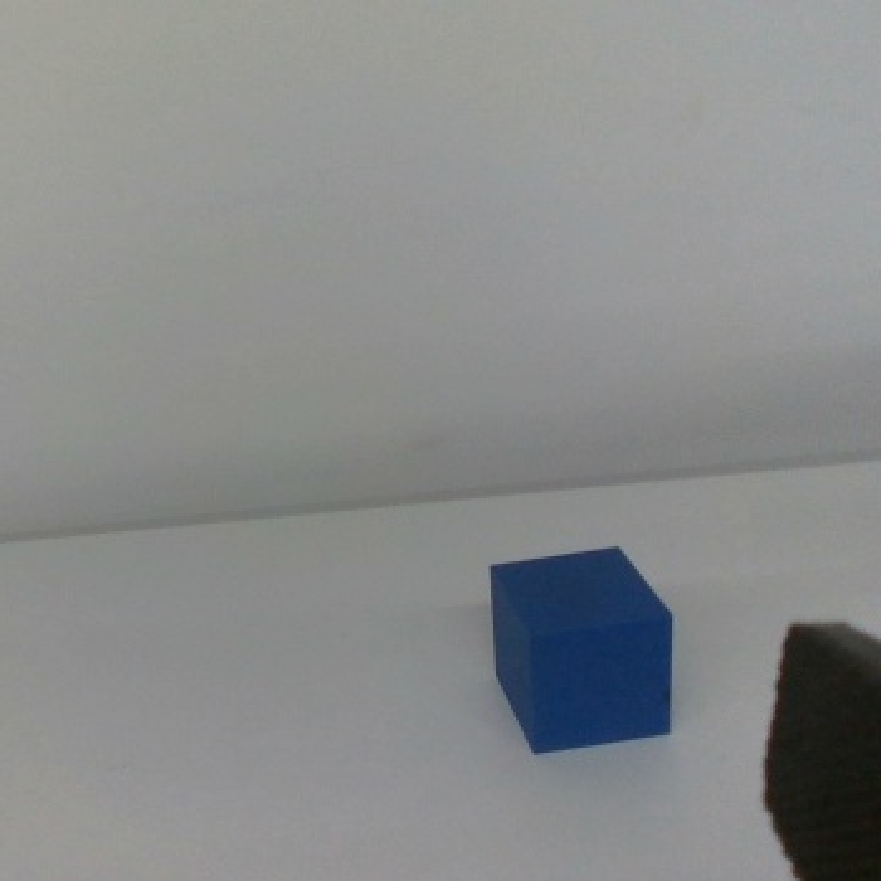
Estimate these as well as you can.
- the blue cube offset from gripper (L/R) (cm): right by 10
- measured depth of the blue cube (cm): 39
